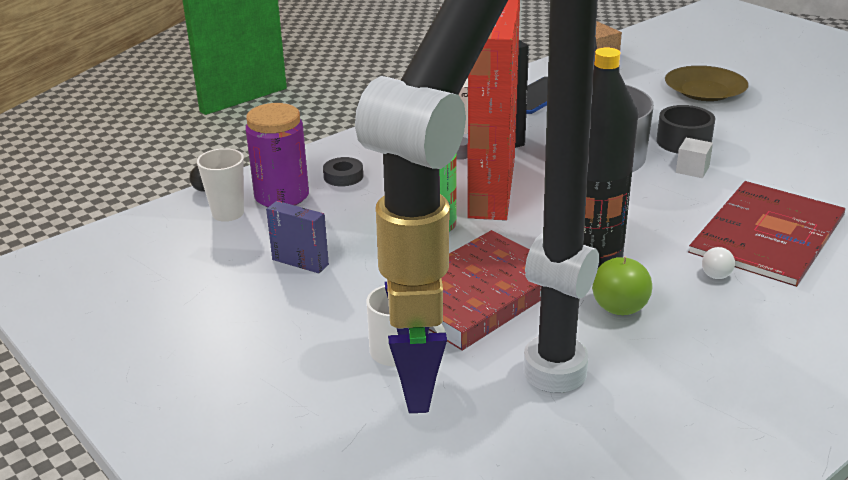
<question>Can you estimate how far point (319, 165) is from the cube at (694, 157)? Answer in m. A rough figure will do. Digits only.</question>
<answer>0.6</answer>
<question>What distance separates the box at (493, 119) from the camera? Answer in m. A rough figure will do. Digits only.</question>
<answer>1.4</answer>
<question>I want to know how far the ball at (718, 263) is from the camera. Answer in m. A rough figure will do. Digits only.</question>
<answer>1.3</answer>
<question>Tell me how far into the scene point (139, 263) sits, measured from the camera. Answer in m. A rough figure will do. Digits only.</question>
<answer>1.4</answer>
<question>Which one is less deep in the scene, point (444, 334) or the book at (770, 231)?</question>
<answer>point (444, 334)</answer>
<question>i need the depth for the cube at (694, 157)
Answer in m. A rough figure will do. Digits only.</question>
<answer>1.6</answer>
